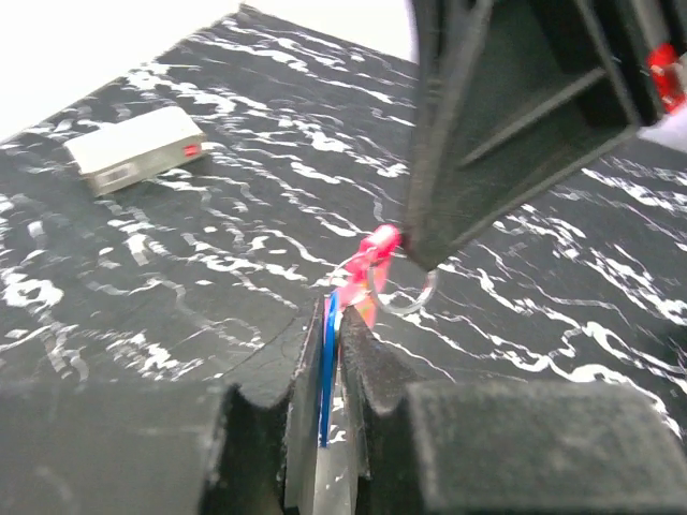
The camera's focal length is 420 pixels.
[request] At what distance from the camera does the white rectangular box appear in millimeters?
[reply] 395 mm
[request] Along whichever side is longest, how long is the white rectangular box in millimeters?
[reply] 117 mm
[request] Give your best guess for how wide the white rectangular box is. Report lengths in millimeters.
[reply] 62 mm
